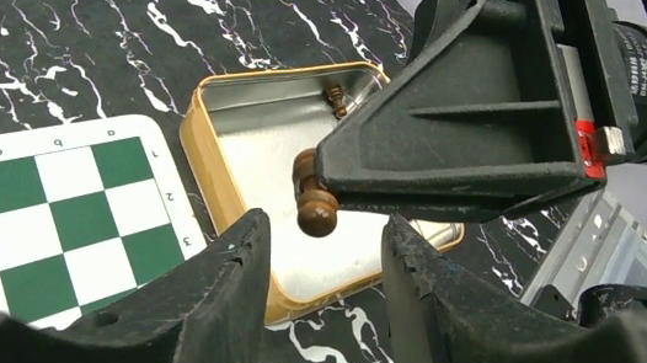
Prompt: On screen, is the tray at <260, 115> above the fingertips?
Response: Yes.

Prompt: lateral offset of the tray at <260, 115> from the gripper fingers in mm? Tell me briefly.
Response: Roughly 61 millimetres to the left for the tray at <260, 115>.

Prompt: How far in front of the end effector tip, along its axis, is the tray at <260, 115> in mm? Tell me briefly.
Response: Around 247 millimetres to go.

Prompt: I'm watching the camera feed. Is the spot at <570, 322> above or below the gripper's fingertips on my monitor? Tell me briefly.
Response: In the shot, the spot at <570, 322> is below the gripper's fingertips.

